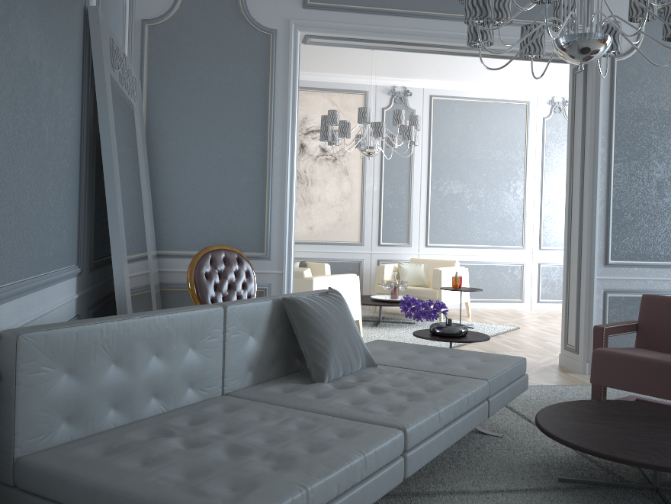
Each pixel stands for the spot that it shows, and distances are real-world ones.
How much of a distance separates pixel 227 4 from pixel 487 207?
4982mm

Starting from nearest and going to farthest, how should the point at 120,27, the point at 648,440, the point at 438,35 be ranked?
the point at 648,440, the point at 120,27, the point at 438,35

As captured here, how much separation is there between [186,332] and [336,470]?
29.9 inches

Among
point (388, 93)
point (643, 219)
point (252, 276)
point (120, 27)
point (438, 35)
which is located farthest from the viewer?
point (388, 93)

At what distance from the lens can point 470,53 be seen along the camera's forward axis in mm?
4656

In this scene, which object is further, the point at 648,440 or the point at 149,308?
the point at 149,308

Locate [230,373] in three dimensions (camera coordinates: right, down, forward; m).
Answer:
(-0.37, 0.43, 2.40)

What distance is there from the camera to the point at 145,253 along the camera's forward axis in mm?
3623

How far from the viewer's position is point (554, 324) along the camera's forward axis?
716cm

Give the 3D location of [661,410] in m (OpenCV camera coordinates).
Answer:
(1.35, 0.65, 2.82)

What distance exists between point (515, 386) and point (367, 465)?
1413mm

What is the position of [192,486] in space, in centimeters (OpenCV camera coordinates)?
(-32, 52, 153)

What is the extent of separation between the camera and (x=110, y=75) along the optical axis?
286cm

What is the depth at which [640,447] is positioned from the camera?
2323 mm

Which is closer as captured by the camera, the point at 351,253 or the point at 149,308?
the point at 149,308

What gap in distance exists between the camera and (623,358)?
135 inches

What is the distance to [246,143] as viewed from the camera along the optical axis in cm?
420

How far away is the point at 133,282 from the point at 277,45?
6.27ft

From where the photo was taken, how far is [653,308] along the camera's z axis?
3806 mm

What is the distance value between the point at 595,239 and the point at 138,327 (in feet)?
11.6

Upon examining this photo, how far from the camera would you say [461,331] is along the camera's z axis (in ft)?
11.8

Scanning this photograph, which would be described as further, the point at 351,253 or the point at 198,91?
the point at 351,253

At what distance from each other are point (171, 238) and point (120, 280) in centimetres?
151
